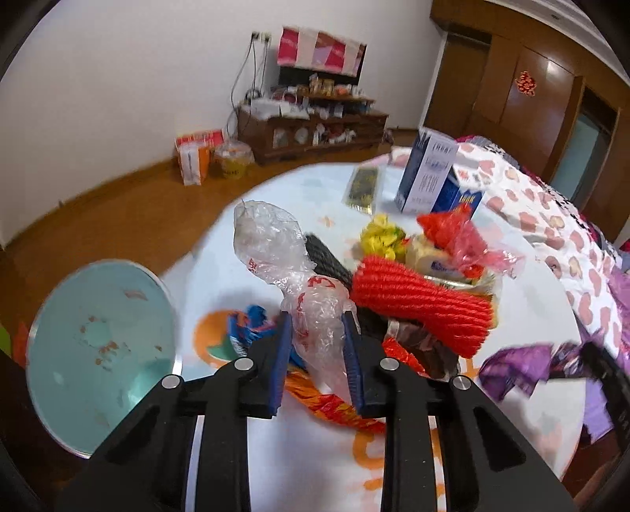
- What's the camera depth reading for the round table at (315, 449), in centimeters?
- 12.4 centimeters.
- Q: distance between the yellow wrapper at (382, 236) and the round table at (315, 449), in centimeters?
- 21.1 centimeters.
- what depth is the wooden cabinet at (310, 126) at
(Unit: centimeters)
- 175.2 centimeters.
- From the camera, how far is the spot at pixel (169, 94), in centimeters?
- 121.4 centimeters.
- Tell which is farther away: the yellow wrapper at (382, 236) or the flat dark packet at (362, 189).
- The flat dark packet.
